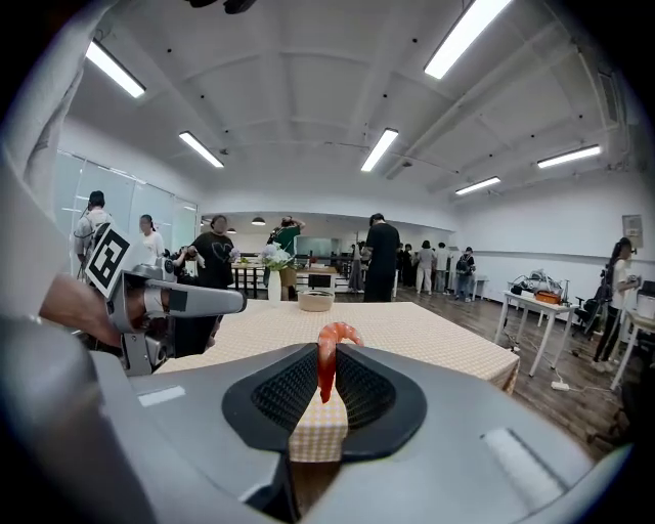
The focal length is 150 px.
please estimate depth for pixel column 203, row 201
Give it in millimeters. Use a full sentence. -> In this image, the depth of pixel column 203, row 201 is roughly 3502 mm.
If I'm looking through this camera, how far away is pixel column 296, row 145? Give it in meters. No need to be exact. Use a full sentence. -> Seen from the camera, pixel column 296, row 145 lies at a depth of 3.13 m.
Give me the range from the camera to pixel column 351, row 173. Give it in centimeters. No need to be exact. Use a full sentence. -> Seen from the camera, pixel column 351, row 173 lies at a depth of 395 cm.
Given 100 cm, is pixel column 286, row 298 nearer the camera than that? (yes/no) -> no
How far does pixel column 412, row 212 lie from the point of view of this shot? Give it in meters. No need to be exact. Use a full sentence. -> In camera coordinates, pixel column 412, row 212 has a depth of 4.22 m.
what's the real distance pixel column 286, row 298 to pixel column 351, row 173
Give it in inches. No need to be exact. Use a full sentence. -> In the real scene, pixel column 286, row 298 and pixel column 351, row 173 are separated by 145 in, point to point.
